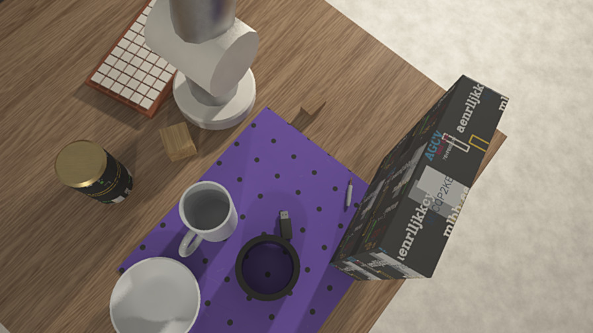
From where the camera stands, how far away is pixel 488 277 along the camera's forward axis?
1.345 m

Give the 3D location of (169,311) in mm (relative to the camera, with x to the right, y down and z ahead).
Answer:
(-187, 214, 590)

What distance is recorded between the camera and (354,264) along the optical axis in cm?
50.3

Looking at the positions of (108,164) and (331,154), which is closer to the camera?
(108,164)

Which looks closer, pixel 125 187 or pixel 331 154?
pixel 125 187

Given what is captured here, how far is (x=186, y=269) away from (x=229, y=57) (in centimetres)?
30.7

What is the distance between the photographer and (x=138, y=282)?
0.594 metres

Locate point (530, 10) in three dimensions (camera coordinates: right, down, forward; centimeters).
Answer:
(97.5, -65.0, 167.4)

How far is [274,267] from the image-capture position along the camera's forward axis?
24.54 inches

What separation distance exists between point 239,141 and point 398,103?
292mm

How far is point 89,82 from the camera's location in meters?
0.673

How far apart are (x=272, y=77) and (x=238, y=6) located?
6.29 inches

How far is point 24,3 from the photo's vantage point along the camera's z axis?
72.1cm

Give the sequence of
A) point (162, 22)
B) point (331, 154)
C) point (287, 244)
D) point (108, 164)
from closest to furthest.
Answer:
point (162, 22)
point (108, 164)
point (287, 244)
point (331, 154)

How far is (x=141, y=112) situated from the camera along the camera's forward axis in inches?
26.29

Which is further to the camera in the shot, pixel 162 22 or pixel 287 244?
pixel 287 244

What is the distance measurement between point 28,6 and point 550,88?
1.708 metres

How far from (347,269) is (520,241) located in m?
1.086

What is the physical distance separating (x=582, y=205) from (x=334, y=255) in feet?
4.195

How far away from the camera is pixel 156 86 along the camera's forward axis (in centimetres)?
67.7

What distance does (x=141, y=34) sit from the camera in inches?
27.74

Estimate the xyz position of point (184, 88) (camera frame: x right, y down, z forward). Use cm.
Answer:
(-18.5, -12.9, 66.1)

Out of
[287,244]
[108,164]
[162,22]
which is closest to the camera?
[162,22]
